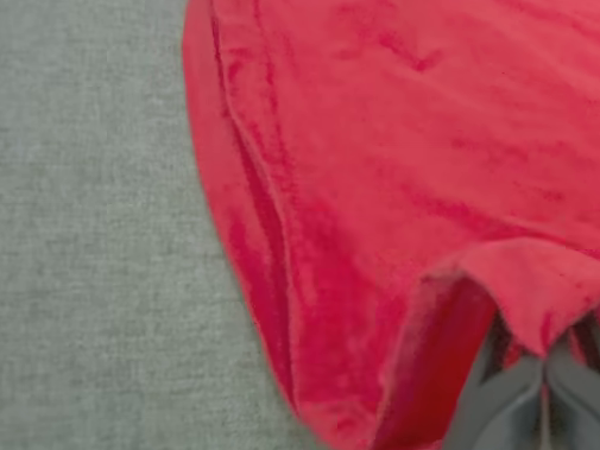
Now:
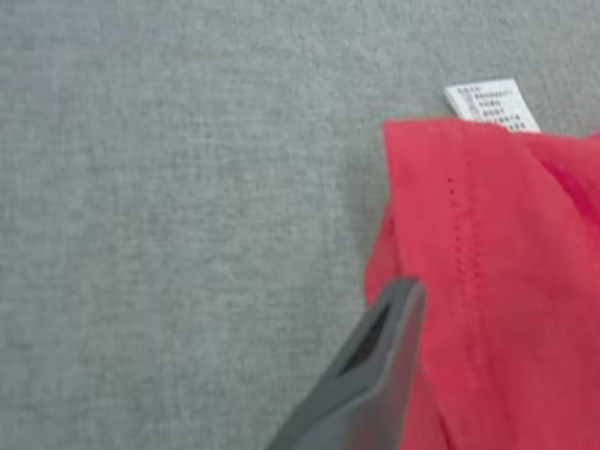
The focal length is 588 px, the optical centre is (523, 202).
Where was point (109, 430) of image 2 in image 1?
[65, 188]
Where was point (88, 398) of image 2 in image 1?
[52, 168]
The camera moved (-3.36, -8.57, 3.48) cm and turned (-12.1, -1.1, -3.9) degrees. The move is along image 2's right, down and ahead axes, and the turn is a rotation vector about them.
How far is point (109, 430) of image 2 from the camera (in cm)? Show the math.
In image 1: (65, 188)
Lens distortion: too large to triangulate
Depth by eye: about 10.9 cm
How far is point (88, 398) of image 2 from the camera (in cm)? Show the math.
In image 1: (52, 168)
Lens distortion: too large to triangulate
Depth by eye: about 11.0 cm
